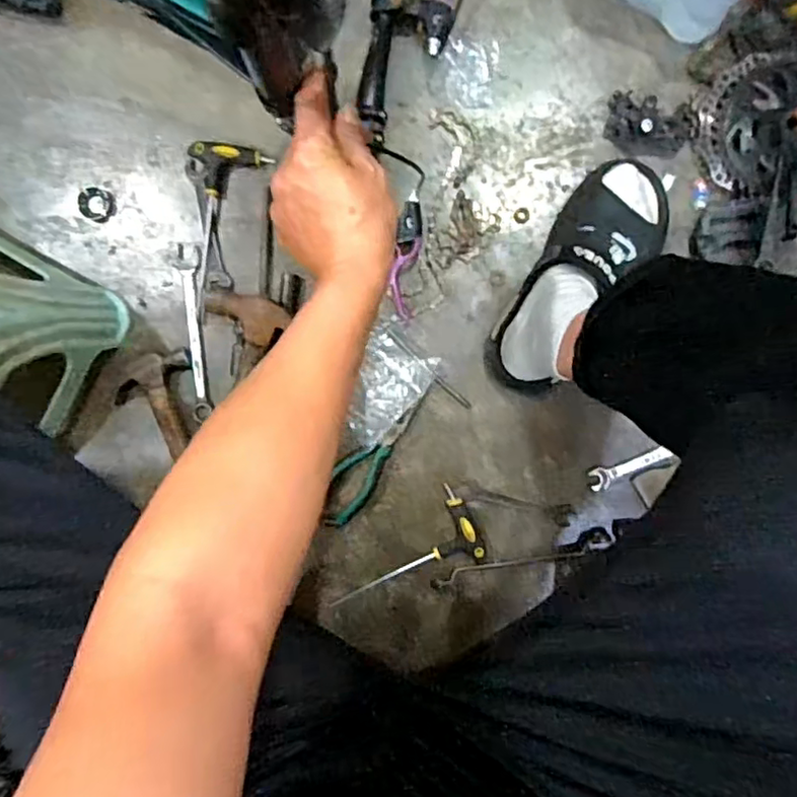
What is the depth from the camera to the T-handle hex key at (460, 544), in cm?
78.2
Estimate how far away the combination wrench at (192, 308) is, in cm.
78.9
